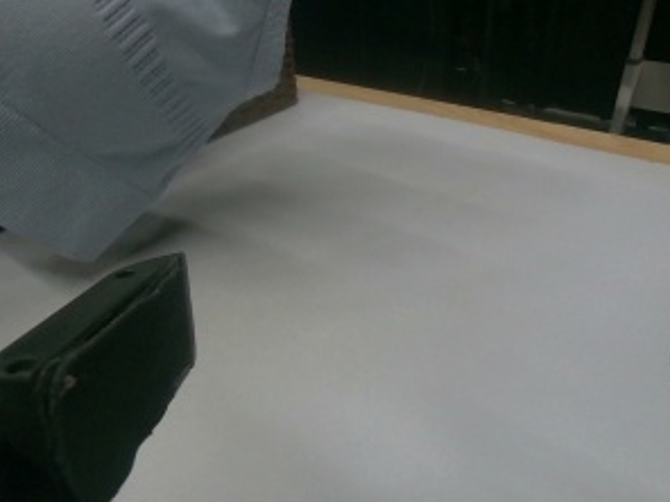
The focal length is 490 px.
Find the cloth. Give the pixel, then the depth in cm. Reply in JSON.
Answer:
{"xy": [73, 91], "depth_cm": 24.3}

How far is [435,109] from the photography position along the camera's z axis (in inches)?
22.44

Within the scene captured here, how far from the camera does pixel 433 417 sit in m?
0.21

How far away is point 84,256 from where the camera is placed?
0.29 m

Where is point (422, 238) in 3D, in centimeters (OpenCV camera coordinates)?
(5.8, -0.8, 32.2)

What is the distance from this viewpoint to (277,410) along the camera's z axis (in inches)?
8.77

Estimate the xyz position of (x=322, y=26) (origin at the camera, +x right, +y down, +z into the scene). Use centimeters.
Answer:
(-4.7, -91.4, 199.6)

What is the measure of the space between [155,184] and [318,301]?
11.5 centimetres

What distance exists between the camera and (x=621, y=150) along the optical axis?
454mm

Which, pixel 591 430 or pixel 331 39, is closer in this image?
pixel 591 430

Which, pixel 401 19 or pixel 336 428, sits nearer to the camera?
pixel 336 428

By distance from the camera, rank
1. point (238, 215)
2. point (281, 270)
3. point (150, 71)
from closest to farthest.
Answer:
point (150, 71) → point (281, 270) → point (238, 215)

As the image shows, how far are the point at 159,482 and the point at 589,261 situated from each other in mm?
255

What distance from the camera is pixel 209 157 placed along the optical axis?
0.45 meters

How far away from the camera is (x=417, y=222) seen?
338mm

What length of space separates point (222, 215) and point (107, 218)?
0.301 feet

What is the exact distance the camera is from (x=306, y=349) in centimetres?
25.0

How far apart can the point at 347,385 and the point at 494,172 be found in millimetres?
240
